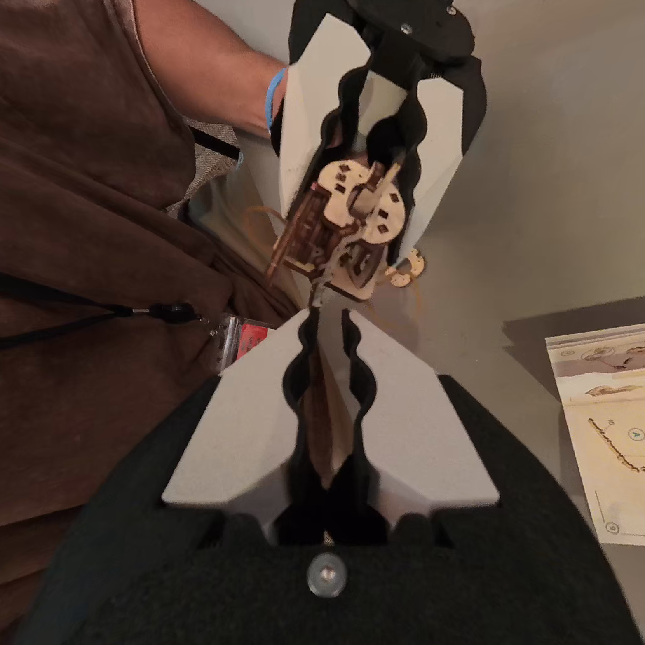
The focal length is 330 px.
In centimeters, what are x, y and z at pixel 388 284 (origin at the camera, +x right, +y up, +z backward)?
(6.2, 3.3, -30.6)

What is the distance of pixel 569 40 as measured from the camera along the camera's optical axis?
224 millimetres

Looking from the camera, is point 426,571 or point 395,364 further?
point 395,364

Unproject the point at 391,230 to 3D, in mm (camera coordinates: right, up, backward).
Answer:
(25, 31, -118)

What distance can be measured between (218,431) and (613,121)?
11.55 inches

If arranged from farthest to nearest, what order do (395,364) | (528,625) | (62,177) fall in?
(62,177) → (395,364) → (528,625)

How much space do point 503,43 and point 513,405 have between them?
264 mm

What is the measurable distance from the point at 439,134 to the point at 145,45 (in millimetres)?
333

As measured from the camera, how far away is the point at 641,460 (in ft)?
0.645

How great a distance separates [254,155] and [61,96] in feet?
0.542

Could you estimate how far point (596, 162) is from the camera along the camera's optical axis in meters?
0.220

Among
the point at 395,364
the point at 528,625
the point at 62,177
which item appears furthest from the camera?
the point at 62,177

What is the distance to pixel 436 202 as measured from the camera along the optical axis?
0.470ft

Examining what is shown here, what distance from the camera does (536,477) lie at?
0.064 metres

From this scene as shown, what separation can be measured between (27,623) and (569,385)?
9.66 inches

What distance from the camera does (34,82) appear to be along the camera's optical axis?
0.966 feet

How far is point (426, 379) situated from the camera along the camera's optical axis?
92 mm

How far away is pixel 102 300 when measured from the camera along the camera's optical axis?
1.039 feet

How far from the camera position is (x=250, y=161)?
0.380m

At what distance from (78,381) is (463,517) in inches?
12.52

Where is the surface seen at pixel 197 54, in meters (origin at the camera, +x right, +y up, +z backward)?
(-0.109, 0.235, -0.319)

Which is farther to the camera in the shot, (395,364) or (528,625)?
(395,364)
